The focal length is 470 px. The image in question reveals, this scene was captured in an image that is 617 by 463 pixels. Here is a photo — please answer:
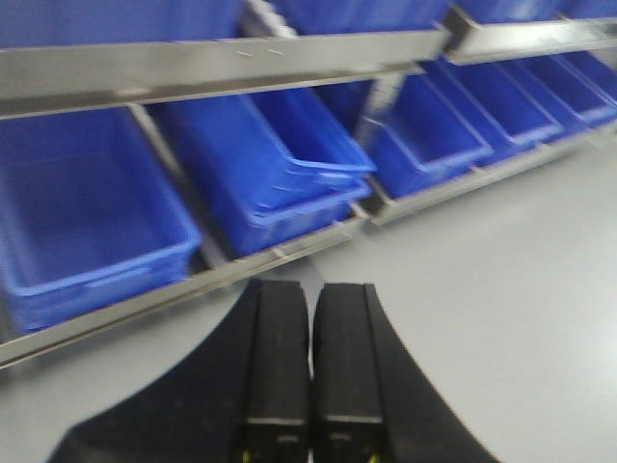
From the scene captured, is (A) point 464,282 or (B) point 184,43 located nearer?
(B) point 184,43

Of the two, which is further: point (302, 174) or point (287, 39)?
point (302, 174)

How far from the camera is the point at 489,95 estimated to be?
1.76 m

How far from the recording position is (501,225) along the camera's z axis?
73.73 inches

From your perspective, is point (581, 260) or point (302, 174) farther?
point (581, 260)

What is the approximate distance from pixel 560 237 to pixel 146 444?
7.025ft

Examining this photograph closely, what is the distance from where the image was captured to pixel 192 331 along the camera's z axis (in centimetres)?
124.4

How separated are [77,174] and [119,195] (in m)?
0.10

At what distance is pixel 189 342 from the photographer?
1.22 m

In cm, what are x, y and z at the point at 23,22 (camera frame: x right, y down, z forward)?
(-28.5, -19.7, 49.4)

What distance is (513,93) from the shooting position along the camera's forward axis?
5.684 ft

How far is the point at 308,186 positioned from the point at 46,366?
2.383ft

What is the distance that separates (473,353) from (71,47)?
4.454 ft

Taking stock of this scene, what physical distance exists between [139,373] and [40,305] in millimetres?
424

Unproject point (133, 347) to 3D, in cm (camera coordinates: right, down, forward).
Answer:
(-40.7, 33.4, 117.9)

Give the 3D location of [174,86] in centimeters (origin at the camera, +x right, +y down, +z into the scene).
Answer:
(-17.1, -17.4, 65.8)

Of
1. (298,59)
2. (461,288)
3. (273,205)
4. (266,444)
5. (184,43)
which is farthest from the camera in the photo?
(461,288)

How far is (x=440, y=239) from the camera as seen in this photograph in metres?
1.73

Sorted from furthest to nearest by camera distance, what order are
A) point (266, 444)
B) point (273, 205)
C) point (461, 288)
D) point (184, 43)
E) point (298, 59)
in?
point (461, 288) → point (273, 205) → point (298, 59) → point (184, 43) → point (266, 444)

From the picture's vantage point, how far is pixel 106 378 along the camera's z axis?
1.12m

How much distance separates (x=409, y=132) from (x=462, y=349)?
27.41 inches

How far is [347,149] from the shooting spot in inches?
40.21

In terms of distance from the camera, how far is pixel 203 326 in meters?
1.25
